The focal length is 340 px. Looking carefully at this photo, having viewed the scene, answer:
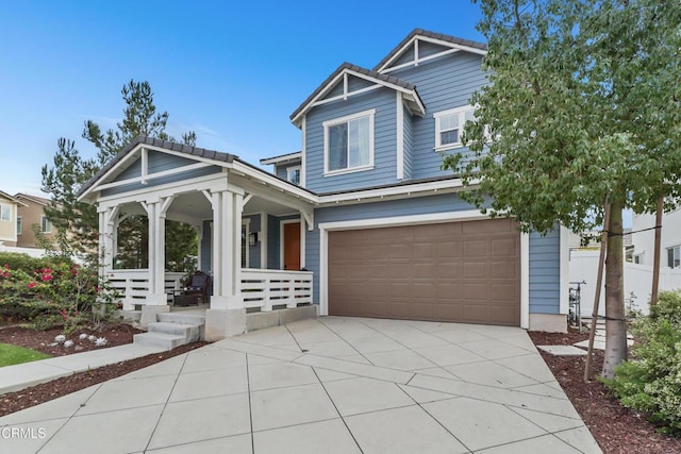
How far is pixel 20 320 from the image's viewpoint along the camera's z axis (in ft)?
27.6

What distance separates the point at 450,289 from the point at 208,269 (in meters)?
7.57

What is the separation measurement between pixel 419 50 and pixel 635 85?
8257 mm

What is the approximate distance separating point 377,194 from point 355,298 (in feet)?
8.86

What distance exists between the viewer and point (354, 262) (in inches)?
347

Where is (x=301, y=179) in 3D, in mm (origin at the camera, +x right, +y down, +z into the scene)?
(-1218, -1502, 10789)

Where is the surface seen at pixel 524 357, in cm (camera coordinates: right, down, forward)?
(265, 189, 497)

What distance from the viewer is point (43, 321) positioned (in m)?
7.39

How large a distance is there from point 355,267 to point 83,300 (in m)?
6.07

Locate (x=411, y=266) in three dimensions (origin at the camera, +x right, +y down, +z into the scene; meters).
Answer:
(1.68, 0.93, 8.16)

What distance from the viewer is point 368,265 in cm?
865

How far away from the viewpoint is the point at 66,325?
6.99 meters

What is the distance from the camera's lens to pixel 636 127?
3516 mm

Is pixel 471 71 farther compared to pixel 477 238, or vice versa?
pixel 471 71

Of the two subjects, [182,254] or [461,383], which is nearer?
[461,383]

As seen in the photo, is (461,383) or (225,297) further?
(225,297)

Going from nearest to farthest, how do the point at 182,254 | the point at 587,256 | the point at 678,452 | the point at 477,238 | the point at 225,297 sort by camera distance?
the point at 678,452
the point at 225,297
the point at 477,238
the point at 587,256
the point at 182,254

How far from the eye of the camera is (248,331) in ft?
22.0

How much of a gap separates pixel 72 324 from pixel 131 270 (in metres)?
1.51

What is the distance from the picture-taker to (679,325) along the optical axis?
12.5 feet

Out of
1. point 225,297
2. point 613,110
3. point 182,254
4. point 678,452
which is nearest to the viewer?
point 678,452

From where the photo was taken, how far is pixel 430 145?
10016mm

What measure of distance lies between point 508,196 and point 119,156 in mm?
7941
